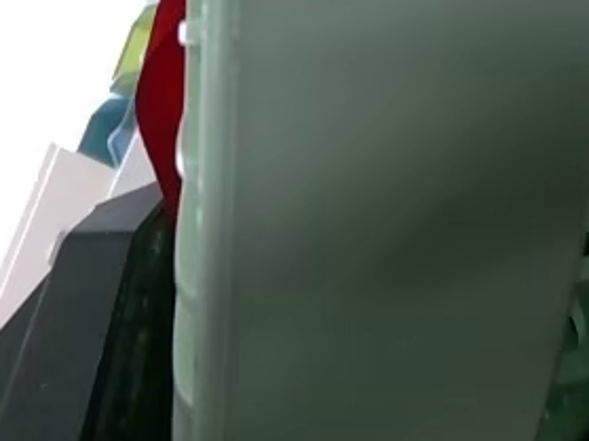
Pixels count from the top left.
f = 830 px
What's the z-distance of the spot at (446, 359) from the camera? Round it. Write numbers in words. six centimetres
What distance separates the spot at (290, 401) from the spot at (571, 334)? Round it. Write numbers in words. three centimetres
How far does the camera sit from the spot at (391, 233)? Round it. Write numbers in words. six centimetres
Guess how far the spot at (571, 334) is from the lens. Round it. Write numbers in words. seven centimetres
